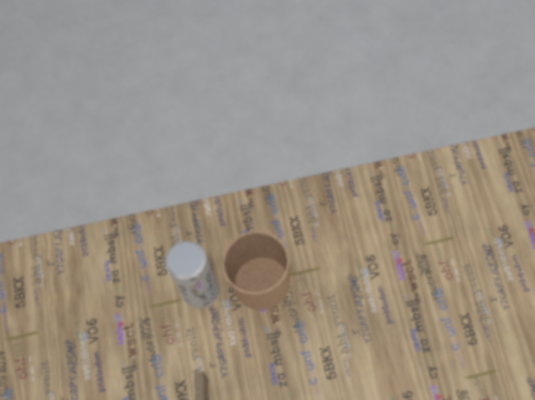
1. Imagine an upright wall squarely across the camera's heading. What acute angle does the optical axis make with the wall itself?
~25 deg
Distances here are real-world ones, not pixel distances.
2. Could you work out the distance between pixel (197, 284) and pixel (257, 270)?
~13 centimetres
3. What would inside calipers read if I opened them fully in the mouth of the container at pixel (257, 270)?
~8 centimetres
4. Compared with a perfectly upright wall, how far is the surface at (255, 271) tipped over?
~90 deg
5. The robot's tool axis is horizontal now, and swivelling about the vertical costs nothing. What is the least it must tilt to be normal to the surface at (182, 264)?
~90 deg
